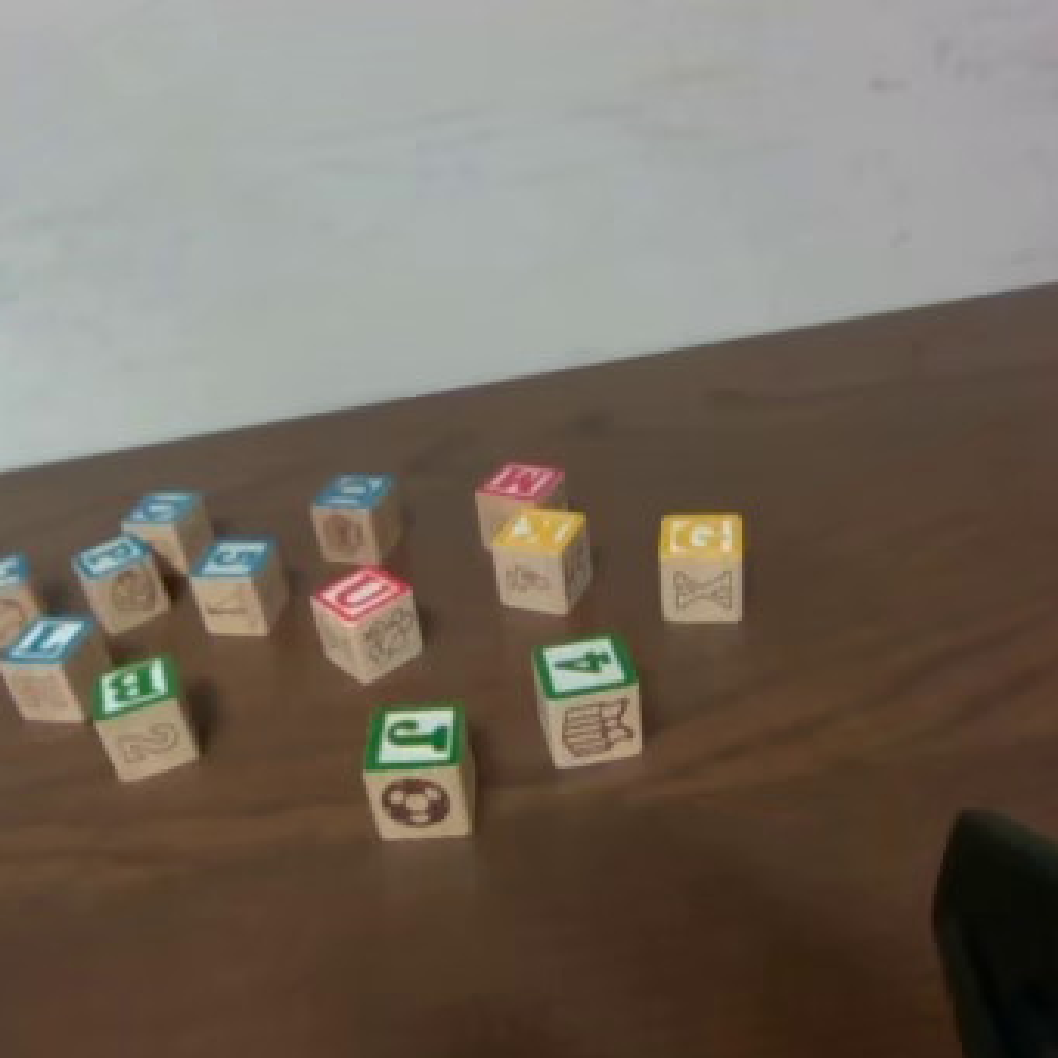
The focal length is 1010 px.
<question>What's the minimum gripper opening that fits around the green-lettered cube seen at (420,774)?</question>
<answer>0.033 m</answer>
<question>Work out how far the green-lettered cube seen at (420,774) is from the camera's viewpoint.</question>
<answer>0.307 m</answer>
